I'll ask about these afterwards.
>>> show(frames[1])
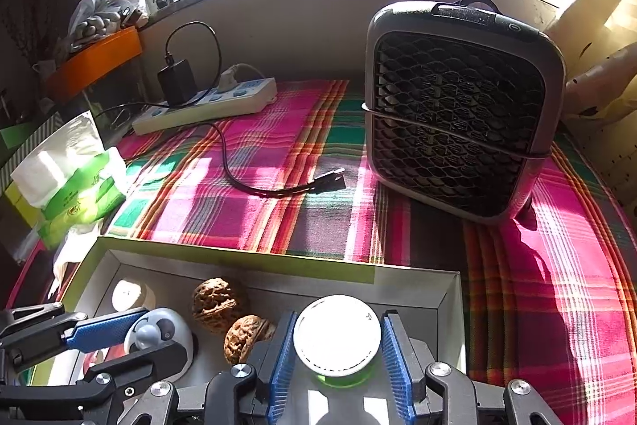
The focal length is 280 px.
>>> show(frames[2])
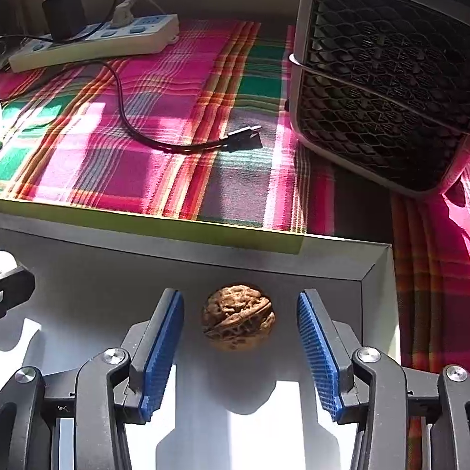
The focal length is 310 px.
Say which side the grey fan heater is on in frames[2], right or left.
right
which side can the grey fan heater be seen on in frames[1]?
right
